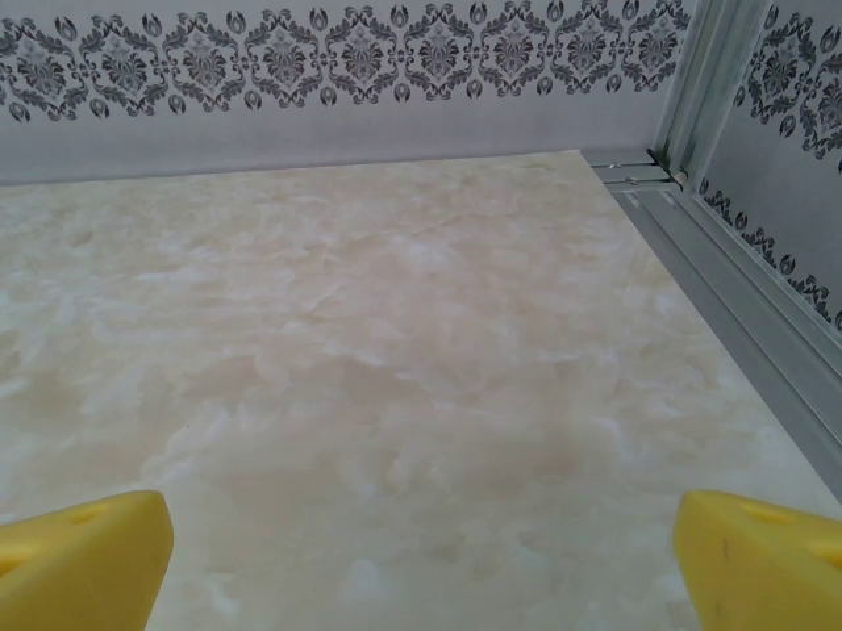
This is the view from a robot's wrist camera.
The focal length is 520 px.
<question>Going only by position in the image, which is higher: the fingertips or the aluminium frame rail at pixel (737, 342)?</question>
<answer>The aluminium frame rail at pixel (737, 342)</answer>
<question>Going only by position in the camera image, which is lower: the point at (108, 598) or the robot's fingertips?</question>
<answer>The point at (108, 598)</answer>
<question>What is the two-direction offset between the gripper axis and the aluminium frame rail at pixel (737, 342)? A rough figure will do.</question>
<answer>Right by 17 cm and down by 6 cm</answer>
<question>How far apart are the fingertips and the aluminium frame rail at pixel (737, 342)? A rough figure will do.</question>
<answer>Approx. 24 cm</answer>
